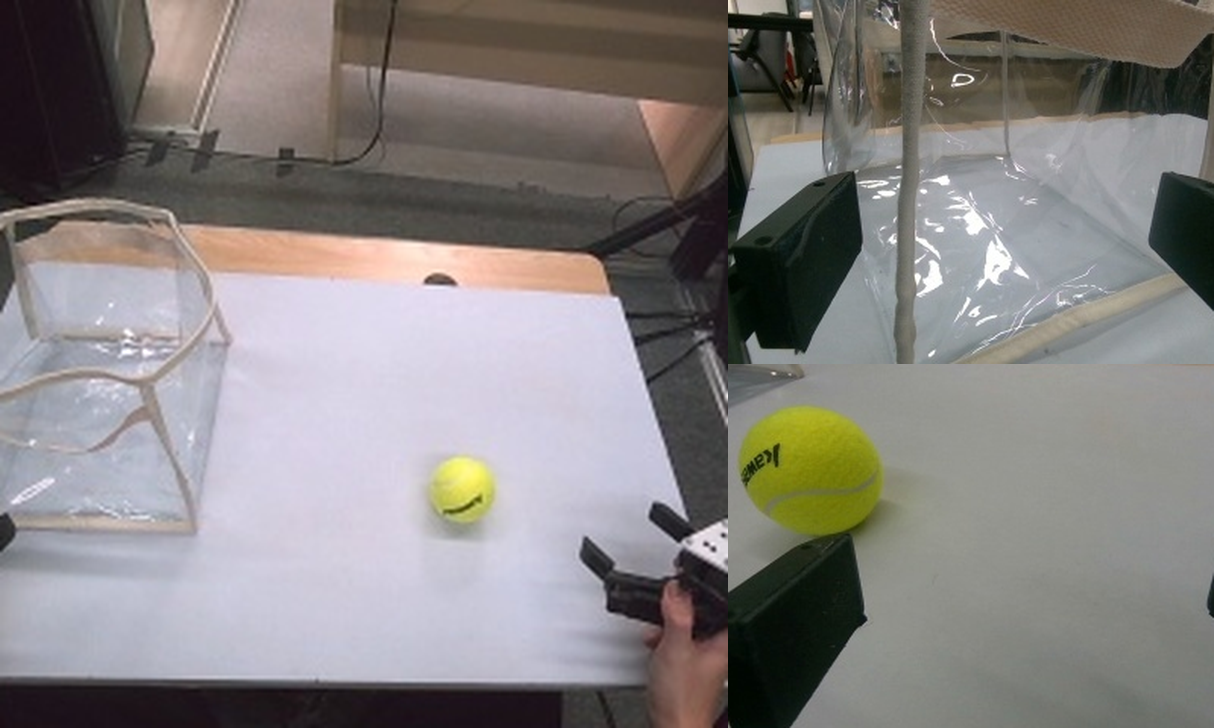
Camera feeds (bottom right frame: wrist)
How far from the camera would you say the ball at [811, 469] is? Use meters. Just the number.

0.17

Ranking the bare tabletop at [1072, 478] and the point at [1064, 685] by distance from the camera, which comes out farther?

bare tabletop at [1072, 478]

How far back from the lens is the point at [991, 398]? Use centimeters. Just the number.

33

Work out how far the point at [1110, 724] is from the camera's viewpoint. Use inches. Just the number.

4

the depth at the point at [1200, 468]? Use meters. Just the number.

0.20

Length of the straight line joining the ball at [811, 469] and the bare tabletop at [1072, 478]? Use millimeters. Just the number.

145

